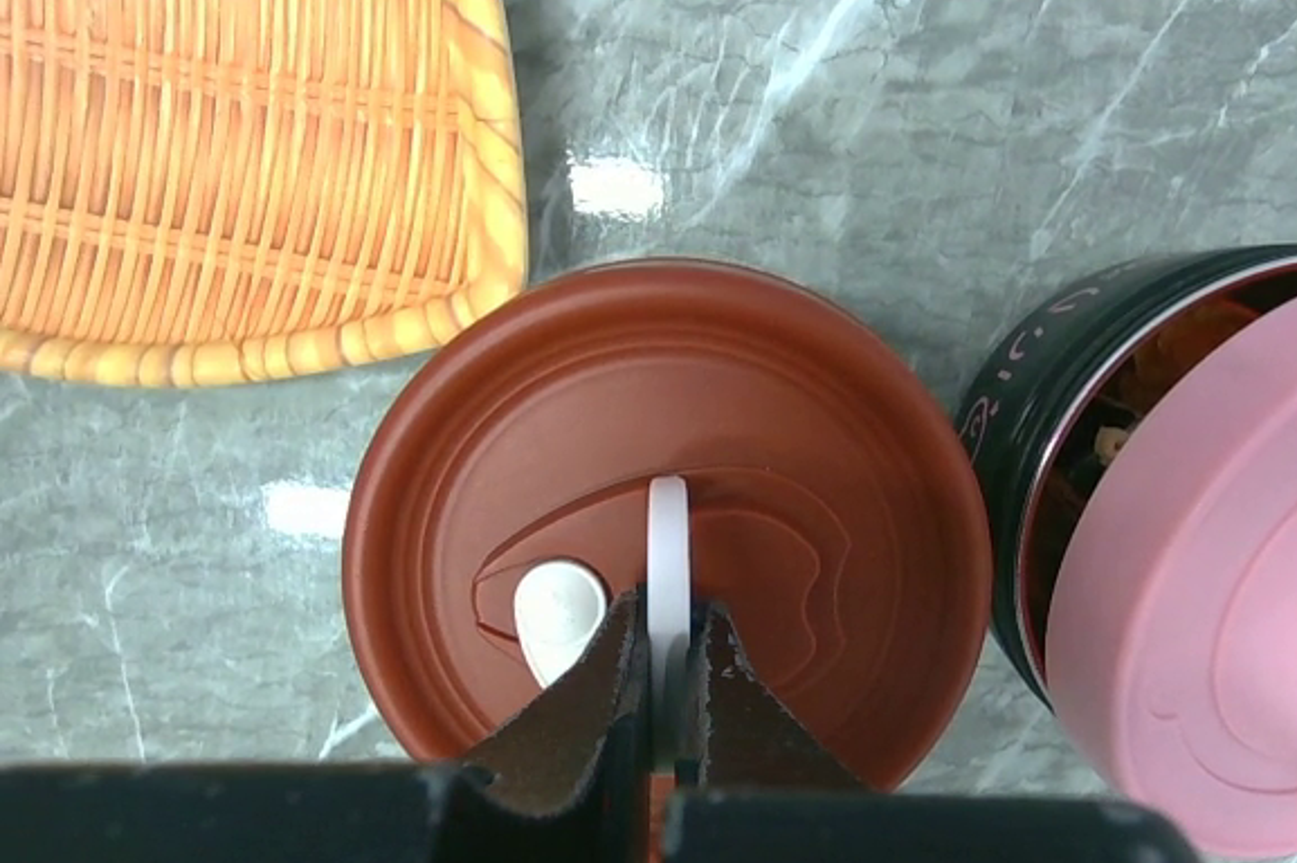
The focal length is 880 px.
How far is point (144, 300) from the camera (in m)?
0.206
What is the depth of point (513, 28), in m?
0.209
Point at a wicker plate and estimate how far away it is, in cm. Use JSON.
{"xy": [246, 169], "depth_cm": 20.4}
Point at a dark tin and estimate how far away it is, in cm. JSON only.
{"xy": [1021, 450], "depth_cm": 18.1}
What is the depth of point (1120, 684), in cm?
15.4
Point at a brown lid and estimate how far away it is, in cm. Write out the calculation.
Location: (785, 441)
Endpoints: (355, 496), (987, 536)
Size in pixels = √((987 − 355)² + (536 − 496)²) = 633 px
Real size ≈ 10.7 cm
Depth = focal length × real size ÷ size in pixels = 880 × 10.7 ÷ 633 = 14.9 cm
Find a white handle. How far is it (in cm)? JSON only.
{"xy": [670, 529], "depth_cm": 13.4}
